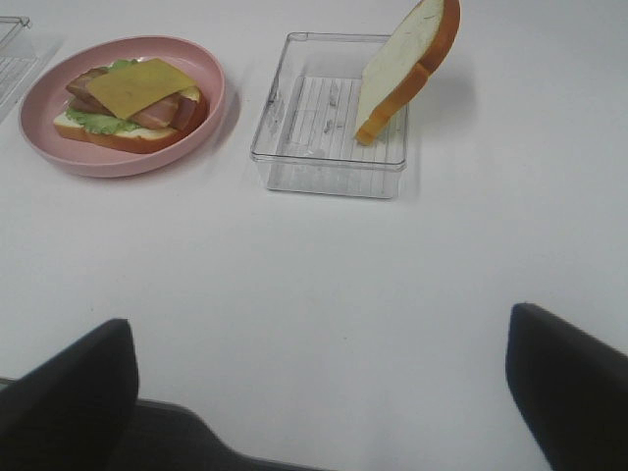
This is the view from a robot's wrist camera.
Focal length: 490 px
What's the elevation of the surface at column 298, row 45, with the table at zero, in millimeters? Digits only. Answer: 37
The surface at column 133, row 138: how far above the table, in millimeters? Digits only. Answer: 24
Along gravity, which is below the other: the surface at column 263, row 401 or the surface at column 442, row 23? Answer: surface at column 263, row 401
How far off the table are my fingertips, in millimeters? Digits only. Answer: 222
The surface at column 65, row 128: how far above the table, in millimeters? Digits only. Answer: 21
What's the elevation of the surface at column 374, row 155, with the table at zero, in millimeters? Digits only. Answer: 0
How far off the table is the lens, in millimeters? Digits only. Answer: 336
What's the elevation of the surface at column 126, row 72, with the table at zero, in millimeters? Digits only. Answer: 36
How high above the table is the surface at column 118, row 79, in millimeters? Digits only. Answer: 37
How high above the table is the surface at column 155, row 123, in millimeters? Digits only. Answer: 35
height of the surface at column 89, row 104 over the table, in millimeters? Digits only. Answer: 34
